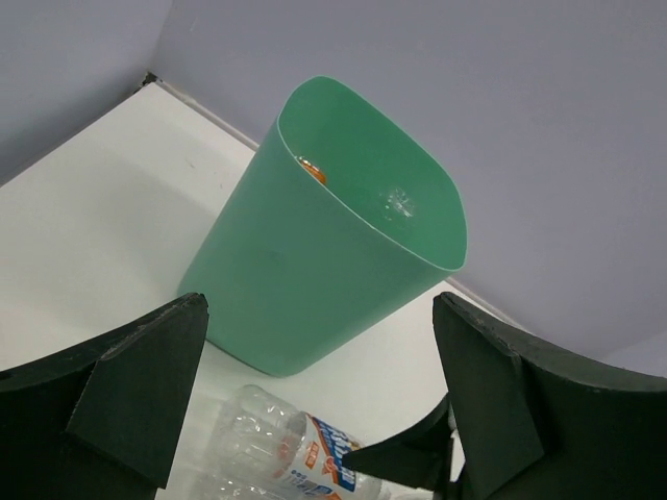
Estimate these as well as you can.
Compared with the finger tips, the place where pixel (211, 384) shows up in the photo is lower.
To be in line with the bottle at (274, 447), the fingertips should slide 5 cm left.
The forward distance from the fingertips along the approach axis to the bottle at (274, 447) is 2 cm.
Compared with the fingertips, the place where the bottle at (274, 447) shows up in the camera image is lower.
